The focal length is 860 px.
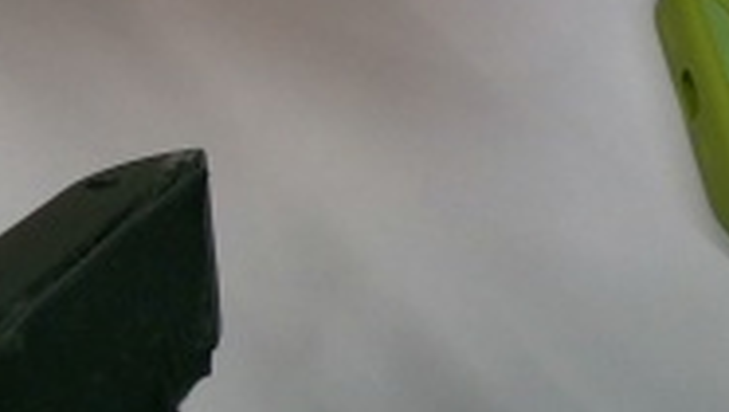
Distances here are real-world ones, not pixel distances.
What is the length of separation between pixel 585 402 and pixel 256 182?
2.72 inches

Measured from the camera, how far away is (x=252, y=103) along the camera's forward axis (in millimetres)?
169

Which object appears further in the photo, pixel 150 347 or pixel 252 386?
pixel 252 386

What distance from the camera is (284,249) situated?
0.154 m

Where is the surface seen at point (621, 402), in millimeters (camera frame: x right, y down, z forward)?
(43, 33, 140)

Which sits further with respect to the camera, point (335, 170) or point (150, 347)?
point (335, 170)

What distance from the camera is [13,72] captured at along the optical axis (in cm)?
17.2

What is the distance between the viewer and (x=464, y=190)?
0.523ft

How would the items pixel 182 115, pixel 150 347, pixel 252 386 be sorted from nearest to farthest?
pixel 150 347
pixel 252 386
pixel 182 115

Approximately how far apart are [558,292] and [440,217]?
2.5cm

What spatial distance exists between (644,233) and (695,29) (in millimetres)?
46

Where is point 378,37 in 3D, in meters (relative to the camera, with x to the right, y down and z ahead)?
(0.003, -0.035, 0.177)

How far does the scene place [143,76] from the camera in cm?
17.1

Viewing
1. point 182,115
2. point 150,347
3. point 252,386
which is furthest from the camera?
point 182,115

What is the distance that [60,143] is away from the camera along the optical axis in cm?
16.5

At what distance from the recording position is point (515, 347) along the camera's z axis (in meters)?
0.145

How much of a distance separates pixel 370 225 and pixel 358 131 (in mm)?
20

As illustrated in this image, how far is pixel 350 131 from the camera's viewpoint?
166mm

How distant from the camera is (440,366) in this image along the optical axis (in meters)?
0.144

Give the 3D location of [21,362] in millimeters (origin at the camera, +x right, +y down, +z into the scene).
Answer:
(-23, 10, 65)

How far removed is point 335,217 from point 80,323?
0.287ft
